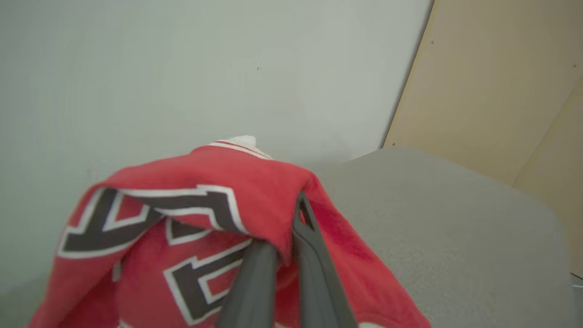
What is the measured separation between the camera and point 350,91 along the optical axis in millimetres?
698

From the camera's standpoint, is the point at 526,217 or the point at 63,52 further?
the point at 526,217

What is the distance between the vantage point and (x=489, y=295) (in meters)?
0.232

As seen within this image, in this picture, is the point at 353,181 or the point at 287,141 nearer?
the point at 353,181

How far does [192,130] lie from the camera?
46.6cm

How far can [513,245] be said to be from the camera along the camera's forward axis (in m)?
0.295

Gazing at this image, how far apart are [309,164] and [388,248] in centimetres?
49.1

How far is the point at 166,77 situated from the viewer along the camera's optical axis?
39.2 centimetres

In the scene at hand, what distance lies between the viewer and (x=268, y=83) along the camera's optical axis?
1.695 feet

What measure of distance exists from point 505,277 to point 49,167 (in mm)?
678

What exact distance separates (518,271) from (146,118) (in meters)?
0.611

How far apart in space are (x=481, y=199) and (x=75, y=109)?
695 mm

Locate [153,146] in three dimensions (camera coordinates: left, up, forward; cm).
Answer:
(27.2, 6.9, 43.4)

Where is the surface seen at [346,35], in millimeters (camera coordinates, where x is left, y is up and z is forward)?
(-147, 390, 585)

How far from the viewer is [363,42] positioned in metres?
0.632

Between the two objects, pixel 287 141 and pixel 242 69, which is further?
pixel 287 141

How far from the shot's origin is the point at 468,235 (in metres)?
0.309
